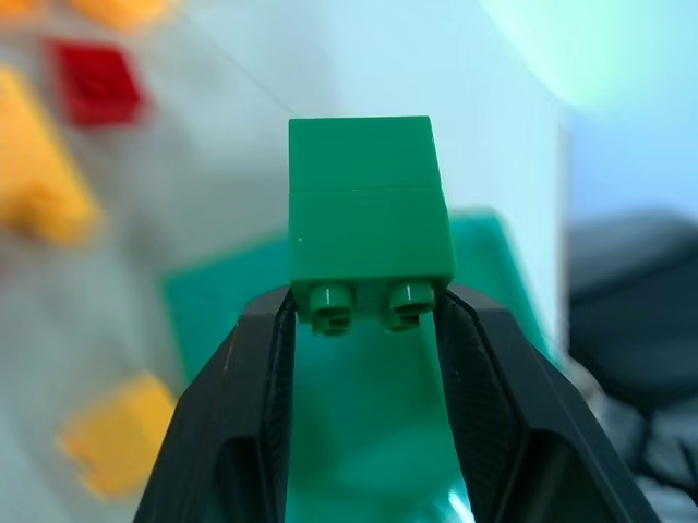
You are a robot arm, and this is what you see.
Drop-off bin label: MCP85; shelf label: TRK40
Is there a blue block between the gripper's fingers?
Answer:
No, there isn't.
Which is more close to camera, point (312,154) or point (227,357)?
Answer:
Point (227,357).
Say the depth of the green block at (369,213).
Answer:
9.2 cm.
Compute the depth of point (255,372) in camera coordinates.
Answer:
6.5 cm.
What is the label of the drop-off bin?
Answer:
MCP85
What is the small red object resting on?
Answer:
The pale tabletop.
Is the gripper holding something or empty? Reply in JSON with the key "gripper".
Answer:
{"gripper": "holding something"}
